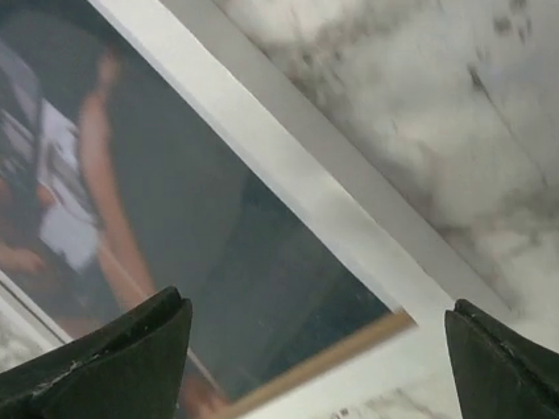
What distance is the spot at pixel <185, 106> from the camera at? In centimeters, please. 21.8 centimeters
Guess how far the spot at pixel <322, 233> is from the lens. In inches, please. 8.2 inches
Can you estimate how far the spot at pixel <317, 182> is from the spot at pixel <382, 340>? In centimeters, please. 7.9 centimeters
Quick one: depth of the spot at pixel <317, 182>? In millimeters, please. 188 millimeters
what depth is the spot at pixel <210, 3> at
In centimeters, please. 18.8 centimeters
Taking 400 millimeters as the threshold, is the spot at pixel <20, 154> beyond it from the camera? No
